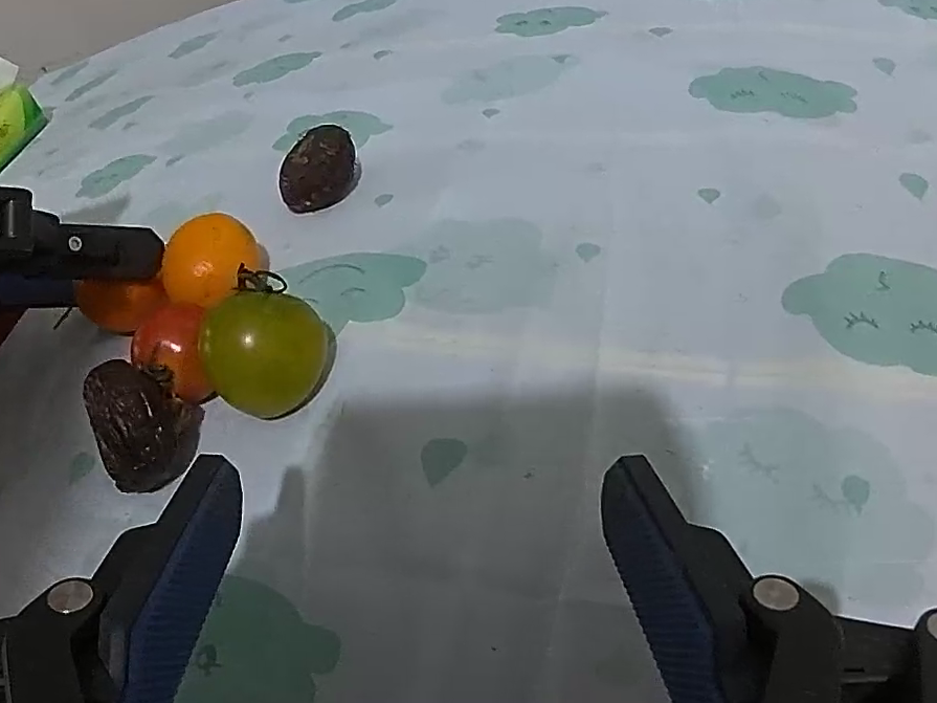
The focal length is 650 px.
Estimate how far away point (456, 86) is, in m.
0.307
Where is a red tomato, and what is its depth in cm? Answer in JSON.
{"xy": [164, 339], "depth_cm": 19.0}
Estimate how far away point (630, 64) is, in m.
0.276
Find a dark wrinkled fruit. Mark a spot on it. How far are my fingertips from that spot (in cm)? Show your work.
Where the fingertips would meet: pixel (425, 476), depth ≈ 12.9 cm
Dark wrinkled fruit: pixel (321, 170), depth ≈ 24.7 cm
Ahead = object depth - fingertip depth = 24.7 - 12.9 = 11.8 cm
Right of the fingertips ≈ -4.0 cm
Down from the fingertips ≈ -8.7 cm
Straight-line distance = √(ahead² + right² + down²) = √(11.8² + (-4.0)² + (-8.7)²) = 15.2 cm
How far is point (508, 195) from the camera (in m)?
0.229
